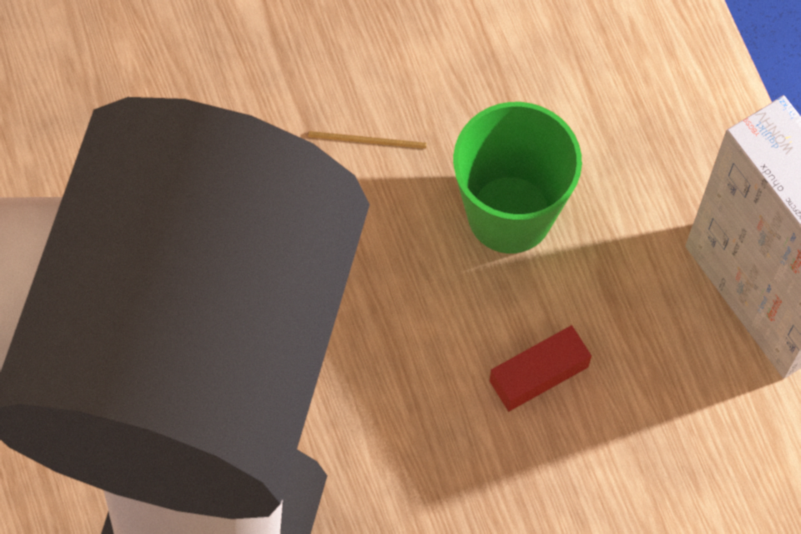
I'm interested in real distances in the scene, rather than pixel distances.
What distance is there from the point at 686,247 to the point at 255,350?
63.5 centimetres

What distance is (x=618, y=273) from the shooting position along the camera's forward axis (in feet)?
4.001

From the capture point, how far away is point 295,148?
2.113ft

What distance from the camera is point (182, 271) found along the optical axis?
0.621m

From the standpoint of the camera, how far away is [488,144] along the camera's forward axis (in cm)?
119.9

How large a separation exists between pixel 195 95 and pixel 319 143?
0.081 meters

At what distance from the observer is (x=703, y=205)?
1162mm

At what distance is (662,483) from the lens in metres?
1.174

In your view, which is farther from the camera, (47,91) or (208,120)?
(47,91)

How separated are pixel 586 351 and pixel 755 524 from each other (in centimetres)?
13.3

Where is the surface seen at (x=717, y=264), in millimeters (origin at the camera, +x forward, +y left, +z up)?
(1193, -179, 1)

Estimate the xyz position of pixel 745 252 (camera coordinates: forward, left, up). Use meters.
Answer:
(1.143, -0.187, 0.008)

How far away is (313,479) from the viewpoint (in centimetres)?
98.6

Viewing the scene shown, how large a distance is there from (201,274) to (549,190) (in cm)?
61.8

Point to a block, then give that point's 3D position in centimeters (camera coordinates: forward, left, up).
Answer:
(540,368), at (117.6, -7.8, -5.7)

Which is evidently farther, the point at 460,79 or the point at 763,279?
the point at 460,79

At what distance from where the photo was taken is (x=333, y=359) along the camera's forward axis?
1200 millimetres

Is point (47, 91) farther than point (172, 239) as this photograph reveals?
Yes
